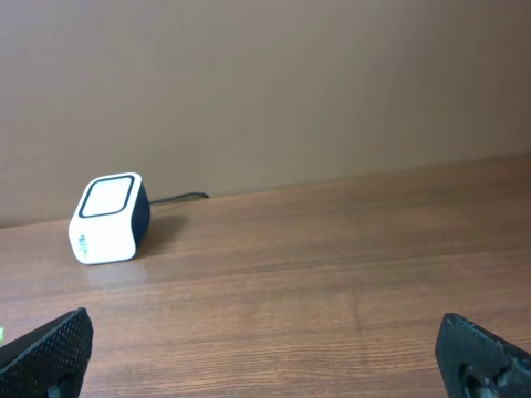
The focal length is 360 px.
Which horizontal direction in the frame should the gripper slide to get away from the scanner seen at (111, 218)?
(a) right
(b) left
(a)

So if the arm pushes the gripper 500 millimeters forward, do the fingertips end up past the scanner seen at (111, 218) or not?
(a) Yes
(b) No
(a)

